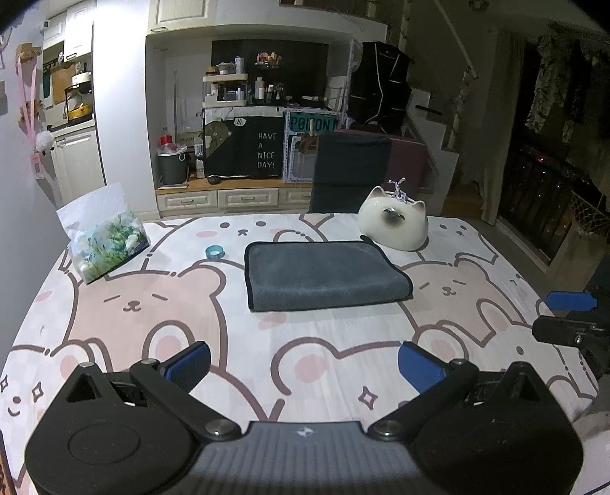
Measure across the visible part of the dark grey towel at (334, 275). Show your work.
Real size ≈ 30.0 cm
Endpoints: (245, 277), (405, 274)
Size in the image = √((405 − 245)² + (277 − 274)²) = 160 px
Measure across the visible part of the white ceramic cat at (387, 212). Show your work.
Real size ≈ 17.0 cm
Endpoints: (366, 198), (426, 238)
Size in the image = √((426 − 366)² + (238 − 198)²) = 72 px
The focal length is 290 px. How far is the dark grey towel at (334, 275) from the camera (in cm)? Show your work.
Depth = focal length × real size / size in the image = 290 × 30.0 / 160 = 54.4 cm
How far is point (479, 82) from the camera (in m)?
2.03
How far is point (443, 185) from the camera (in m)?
2.38
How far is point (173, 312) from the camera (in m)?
0.44
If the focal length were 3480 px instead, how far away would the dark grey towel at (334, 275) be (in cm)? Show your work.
Depth = focal length × real size / size in the image = 3480 × 30.0 / 160 = 652.5 cm
